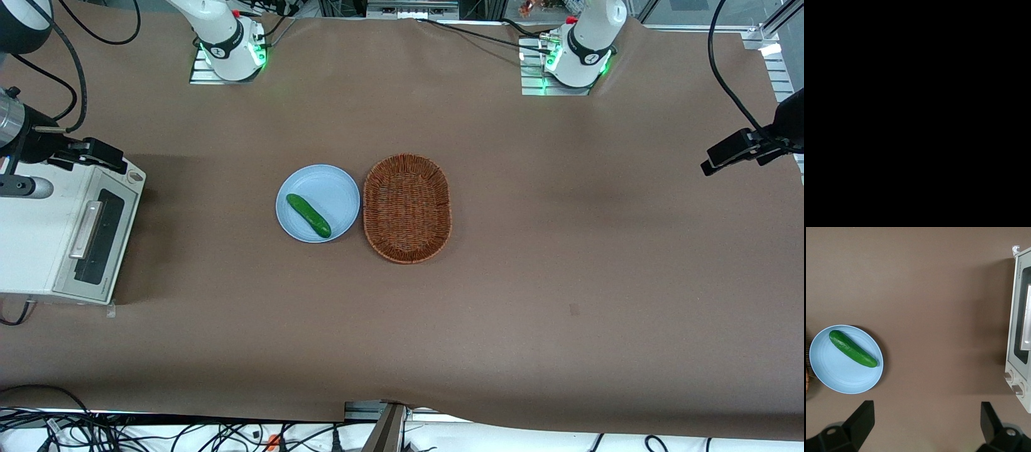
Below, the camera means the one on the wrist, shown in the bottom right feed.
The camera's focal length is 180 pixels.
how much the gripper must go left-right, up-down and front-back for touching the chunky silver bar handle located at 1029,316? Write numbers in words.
Right eighteen centimetres; up seven centimetres; forward twenty-one centimetres
